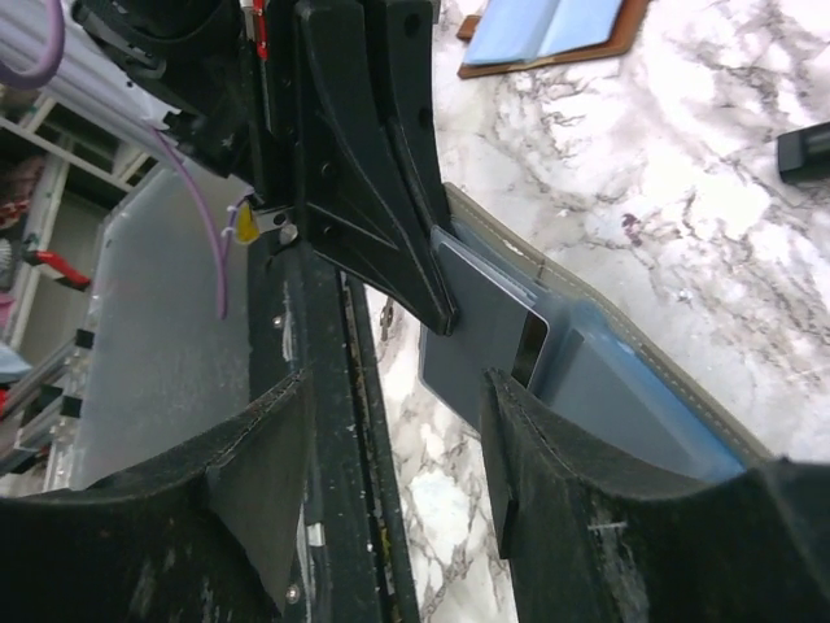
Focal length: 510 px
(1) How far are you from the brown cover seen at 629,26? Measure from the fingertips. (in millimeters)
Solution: 341 mm
